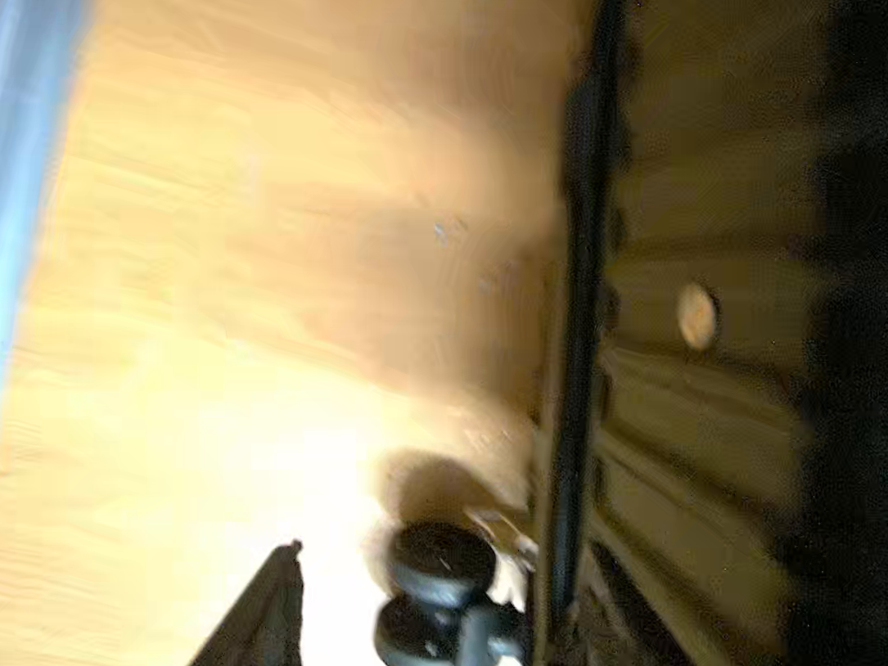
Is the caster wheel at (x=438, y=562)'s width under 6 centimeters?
yes
